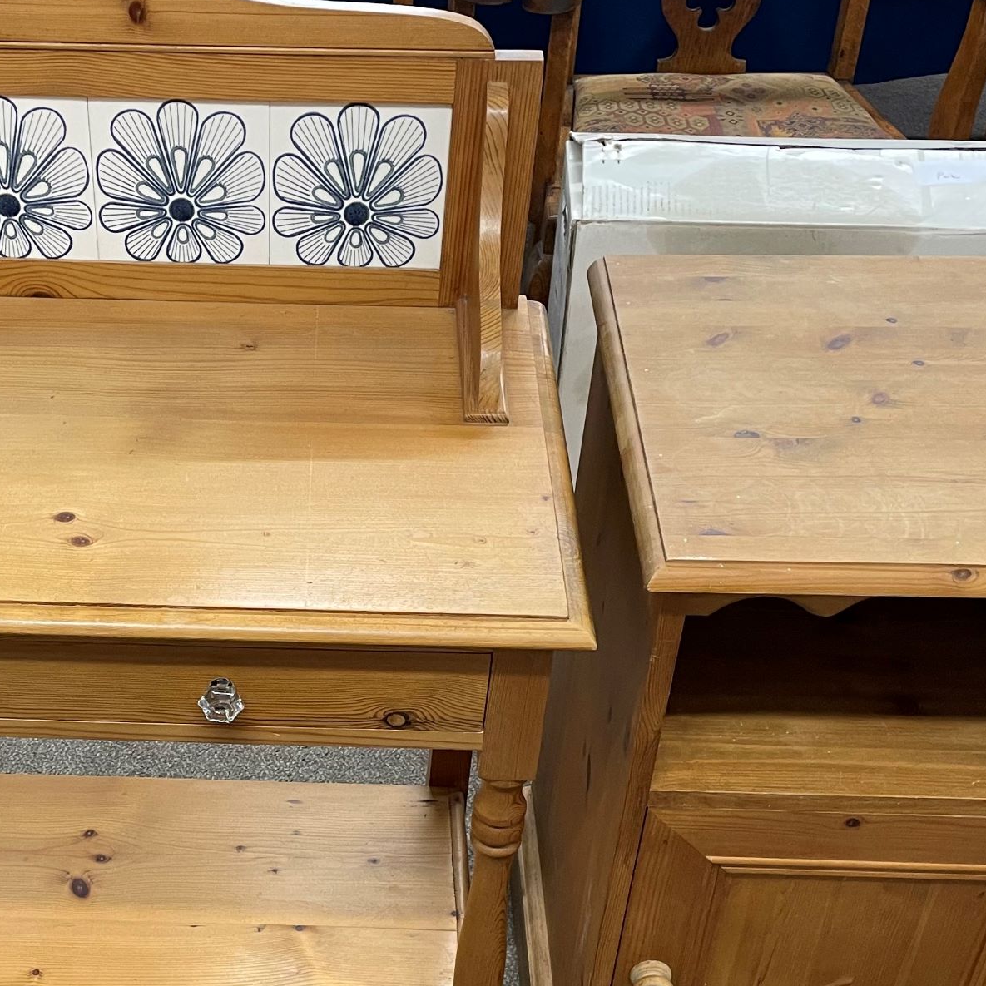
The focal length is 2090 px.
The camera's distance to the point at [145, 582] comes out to 4.7 feet.
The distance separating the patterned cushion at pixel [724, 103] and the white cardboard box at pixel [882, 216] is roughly 1.7 feet.
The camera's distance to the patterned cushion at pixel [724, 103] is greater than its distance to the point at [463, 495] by 3.5 feet.
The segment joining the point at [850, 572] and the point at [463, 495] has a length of 0.9 feet.
